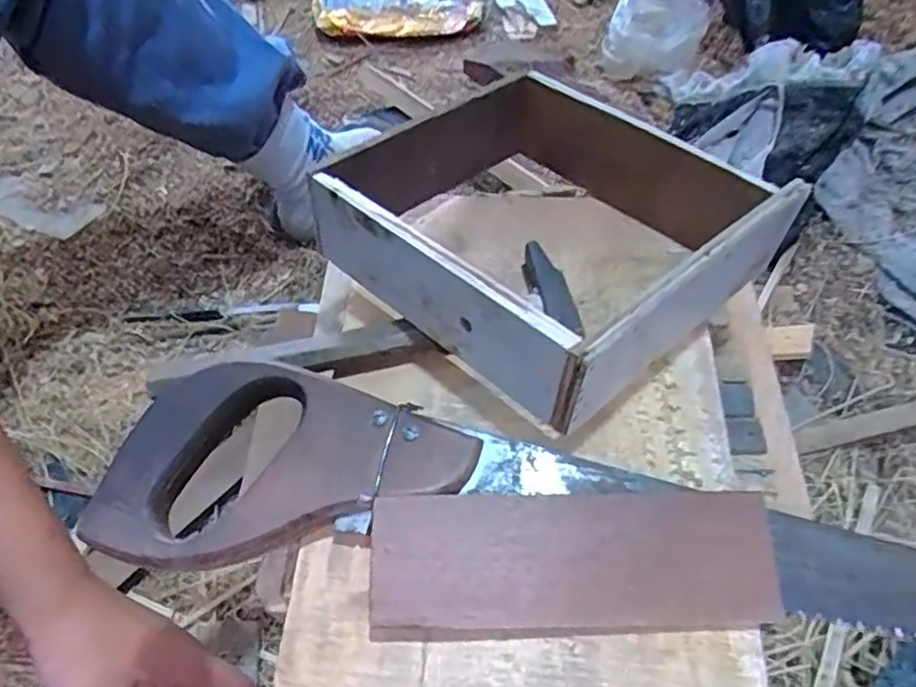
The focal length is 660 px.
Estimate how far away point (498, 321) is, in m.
0.314
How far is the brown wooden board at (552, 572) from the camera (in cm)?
26.4
